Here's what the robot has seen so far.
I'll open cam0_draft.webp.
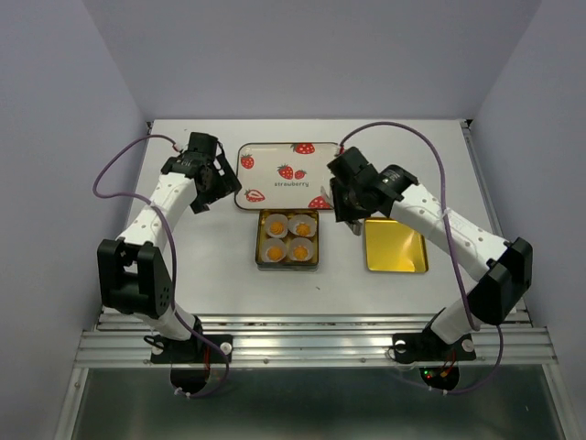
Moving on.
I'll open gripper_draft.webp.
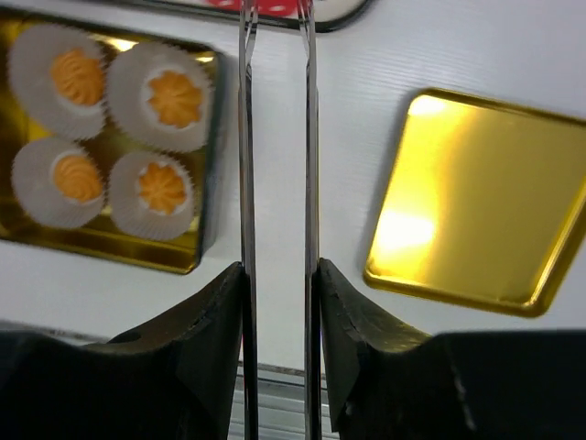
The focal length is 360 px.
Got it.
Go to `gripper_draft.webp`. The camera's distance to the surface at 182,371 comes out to 61 millimeters.
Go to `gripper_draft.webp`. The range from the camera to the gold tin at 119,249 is 290 millimeters.
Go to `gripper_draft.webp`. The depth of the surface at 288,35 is 273 millimeters.
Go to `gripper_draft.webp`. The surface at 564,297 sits 333 millimeters from the camera.
